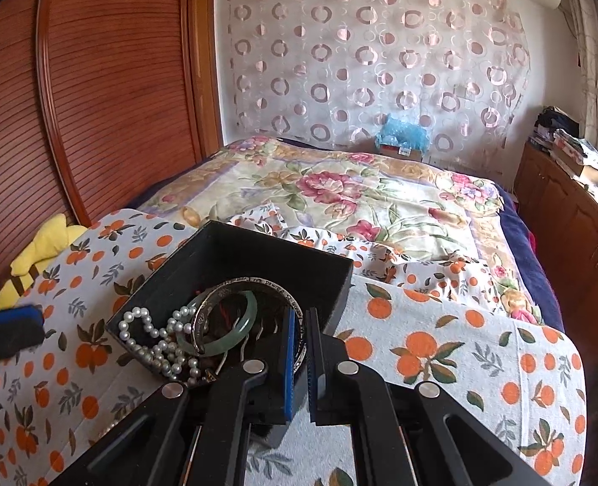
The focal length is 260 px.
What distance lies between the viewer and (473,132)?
4.690 ft

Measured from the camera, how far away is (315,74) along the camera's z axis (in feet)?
5.346

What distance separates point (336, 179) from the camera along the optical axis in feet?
3.456

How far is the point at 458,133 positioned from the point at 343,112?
2.855 feet

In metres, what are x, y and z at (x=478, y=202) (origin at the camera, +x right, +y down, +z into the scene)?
(0.786, -0.186, 0.933)

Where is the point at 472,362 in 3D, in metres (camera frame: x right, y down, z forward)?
(0.142, 0.096, 0.161)

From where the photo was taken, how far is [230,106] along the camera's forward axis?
6.506ft

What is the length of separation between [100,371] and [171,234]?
0.186m

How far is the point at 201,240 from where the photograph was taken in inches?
8.21

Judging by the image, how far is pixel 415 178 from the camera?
1058 millimetres

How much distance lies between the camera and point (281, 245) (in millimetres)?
192

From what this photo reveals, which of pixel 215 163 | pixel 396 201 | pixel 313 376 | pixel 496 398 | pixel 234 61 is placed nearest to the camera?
pixel 313 376

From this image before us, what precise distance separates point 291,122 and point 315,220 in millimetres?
1444

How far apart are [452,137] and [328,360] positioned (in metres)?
1.990

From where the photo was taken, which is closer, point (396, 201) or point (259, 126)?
point (396, 201)

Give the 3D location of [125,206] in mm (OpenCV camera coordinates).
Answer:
(-678, -150, 852)

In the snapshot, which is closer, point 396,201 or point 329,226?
point 329,226

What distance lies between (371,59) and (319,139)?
2.530 feet

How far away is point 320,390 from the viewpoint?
2.82 inches

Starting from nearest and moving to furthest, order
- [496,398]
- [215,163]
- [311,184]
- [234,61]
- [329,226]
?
[496,398], [329,226], [311,184], [215,163], [234,61]

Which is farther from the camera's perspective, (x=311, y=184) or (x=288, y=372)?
(x=311, y=184)

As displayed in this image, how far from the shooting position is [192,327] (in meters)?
0.169

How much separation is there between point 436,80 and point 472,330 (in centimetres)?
186.9
